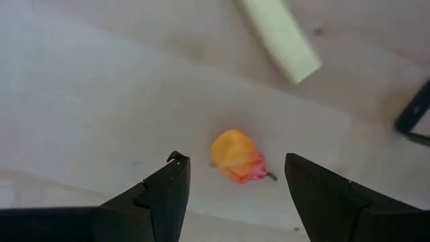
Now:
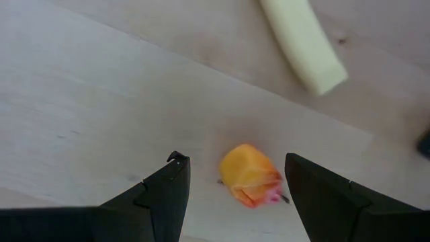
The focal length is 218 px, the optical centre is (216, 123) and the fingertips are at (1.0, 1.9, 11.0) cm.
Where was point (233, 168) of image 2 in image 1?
[220, 150]
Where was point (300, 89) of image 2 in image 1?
[279, 78]
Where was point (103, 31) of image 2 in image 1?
[102, 37]
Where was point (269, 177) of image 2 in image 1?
[253, 156]
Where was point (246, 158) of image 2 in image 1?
[233, 141]
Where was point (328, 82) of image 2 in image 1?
[302, 72]
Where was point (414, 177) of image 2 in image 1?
[393, 155]
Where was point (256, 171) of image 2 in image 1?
[239, 150]
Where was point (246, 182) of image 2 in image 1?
[230, 161]
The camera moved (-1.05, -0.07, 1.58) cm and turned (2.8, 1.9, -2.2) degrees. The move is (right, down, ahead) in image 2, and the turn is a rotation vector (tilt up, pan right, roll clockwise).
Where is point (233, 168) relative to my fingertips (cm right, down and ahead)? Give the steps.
Match in image 1: (220, 150)
Lens distortion: small
Corrected for the turn = (220, 150) rotated by (-2.8, -1.9, 2.2) degrees = (212, 161)
Parallax in x = 212 - 233 = -21 px
Pixels from centre = 212 - 216 = -4 px
Depth = (focal length * move right - pixels from centre * move ahead) / parallax = (218 * (-1.05) - (-4) * 1.58) / (-21) = (-228.9 - (-6.32)) / (-21) = -222.58 / (-21) = 10.6 cm
Right of the camera = (x - centre x) * depth / focal length = (233 - 216) * 10.6 / 218 = 0.8 cm
Down from the camera = (y - centre y) * depth / focal length = (168 - 123) * 10.6 / 218 = 2.2 cm
Offset = (right, down, depth) - fingertips = (0.8, 2.2, 10.6) - (1.0, 1.9, 11.0) = (-0.2, 0.3, -0.4) cm
Would the fingertips close on that exact spot? yes
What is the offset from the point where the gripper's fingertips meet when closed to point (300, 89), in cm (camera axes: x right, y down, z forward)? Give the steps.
Match in image 1: (279, 78)
Lens distortion: small
Corrected for the turn = (279, 78) rotated by (-2.8, -1.9, 2.2) degrees = (272, 92)
Parallax in x = 272 - 300 = -28 px
Pixels from centre = 272 - 216 = 56 px
Depth = (focal length * move right - pixels from centre * move ahead) / parallax = (218 * (-1.05) - 56 * 1.58) / (-28) = (-228.9 - 88.48) / (-28) = -317.38 / (-28) = 11.3 cm
Right of the camera = (x - centre x) * depth / focal length = (300 - 216) * 11.3 / 218 = 4.4 cm
Down from the camera = (y - centre y) * depth / focal length = (89 - 123) * 11.3 / 218 = -1.8 cm
Offset = (right, down, depth) - fingertips = (4.4, -1.8, 11.3) - (1.0, 1.9, 11.0) = (3.4, -3.7, 0.3) cm
Would the fingertips close on that exact spot? no
